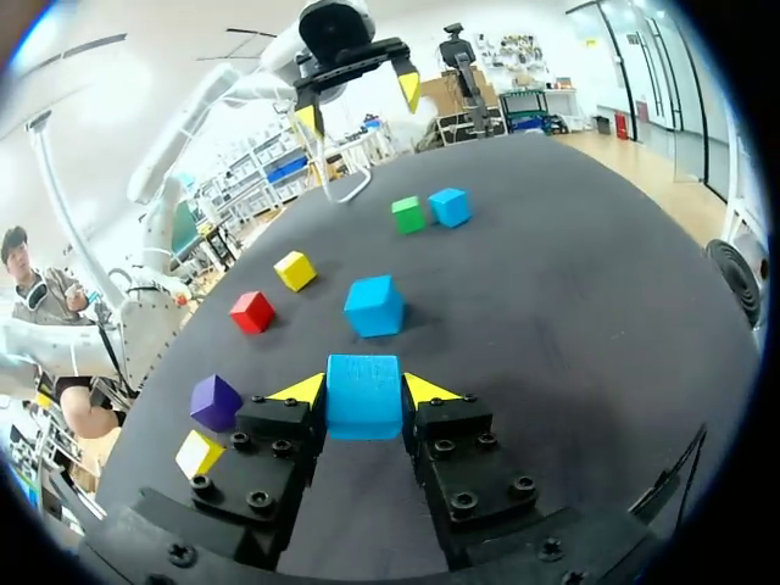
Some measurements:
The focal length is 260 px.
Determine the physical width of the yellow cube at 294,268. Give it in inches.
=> 1.3 inches
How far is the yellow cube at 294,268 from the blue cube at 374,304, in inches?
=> 5.3 inches
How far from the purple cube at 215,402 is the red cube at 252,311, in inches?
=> 4.2 inches
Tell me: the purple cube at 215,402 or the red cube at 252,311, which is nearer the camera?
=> the purple cube
